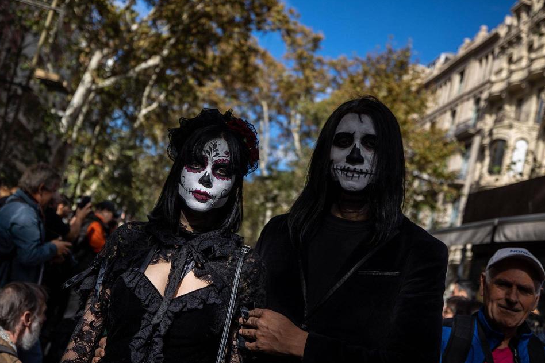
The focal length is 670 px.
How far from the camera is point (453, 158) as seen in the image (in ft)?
139

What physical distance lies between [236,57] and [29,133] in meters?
7.60

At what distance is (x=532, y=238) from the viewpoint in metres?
7.21

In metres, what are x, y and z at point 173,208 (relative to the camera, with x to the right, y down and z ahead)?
(-0.41, 0.11, 2.79)

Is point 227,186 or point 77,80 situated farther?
point 77,80

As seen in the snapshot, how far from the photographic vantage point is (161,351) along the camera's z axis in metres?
2.47

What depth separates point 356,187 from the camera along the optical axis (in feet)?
8.96

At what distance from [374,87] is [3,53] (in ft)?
52.3

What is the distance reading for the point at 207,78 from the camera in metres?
19.0

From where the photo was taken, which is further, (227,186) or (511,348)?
(511,348)

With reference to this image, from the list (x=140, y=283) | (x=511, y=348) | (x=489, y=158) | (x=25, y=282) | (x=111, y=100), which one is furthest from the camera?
(x=489, y=158)

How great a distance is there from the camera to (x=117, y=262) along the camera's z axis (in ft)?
8.68

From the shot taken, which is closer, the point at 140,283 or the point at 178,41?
the point at 140,283

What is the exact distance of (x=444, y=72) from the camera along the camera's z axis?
48.5m

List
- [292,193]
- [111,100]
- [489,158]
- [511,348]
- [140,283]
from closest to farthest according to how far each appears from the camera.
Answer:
[140,283] < [511,348] < [111,100] < [292,193] < [489,158]

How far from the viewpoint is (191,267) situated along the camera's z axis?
106 inches

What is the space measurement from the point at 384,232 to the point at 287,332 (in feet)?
1.87

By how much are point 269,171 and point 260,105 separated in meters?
3.65

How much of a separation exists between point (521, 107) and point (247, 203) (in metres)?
15.6

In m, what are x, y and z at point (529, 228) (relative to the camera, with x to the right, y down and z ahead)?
(2.82, 0.52, 7.35)

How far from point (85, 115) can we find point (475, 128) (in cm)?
2741

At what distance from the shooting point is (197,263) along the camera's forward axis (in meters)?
2.67

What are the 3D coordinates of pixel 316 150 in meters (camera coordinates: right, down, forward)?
(0.19, -0.14, 2.96)
